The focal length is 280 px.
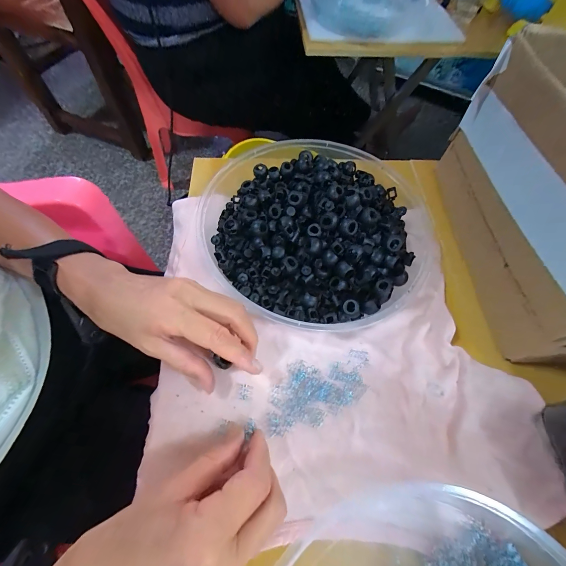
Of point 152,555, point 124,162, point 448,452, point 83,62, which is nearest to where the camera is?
point 152,555

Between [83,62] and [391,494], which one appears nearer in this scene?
[391,494]

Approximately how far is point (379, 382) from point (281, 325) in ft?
0.330

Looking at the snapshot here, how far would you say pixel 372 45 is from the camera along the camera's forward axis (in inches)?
20.26

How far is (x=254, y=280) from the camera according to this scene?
0.263 m

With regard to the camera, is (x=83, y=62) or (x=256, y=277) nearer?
(x=256, y=277)

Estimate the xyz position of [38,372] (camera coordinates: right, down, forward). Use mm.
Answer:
(-245, 90, 277)

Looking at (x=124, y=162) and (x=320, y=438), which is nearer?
(x=320, y=438)

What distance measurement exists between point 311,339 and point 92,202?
0.349 meters

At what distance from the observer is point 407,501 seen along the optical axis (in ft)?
0.664

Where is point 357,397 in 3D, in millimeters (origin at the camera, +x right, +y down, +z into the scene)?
(64, 99, 237)

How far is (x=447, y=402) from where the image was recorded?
0.240 m

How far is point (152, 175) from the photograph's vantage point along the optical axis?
1.057m

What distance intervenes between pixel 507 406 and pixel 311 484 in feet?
0.588

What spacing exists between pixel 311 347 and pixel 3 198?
34.8cm

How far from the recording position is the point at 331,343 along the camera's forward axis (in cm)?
25.8

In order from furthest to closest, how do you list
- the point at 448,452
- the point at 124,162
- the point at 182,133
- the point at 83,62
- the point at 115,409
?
the point at 83,62 > the point at 124,162 > the point at 182,133 > the point at 115,409 > the point at 448,452

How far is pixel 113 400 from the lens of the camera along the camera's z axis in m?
0.391

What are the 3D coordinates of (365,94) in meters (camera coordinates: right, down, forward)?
(0.293, -0.668, 0.981)

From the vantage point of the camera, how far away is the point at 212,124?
2.240ft

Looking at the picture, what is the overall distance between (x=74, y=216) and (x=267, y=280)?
28.8 cm

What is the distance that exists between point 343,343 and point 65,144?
1282mm

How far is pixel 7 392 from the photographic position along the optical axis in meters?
0.245
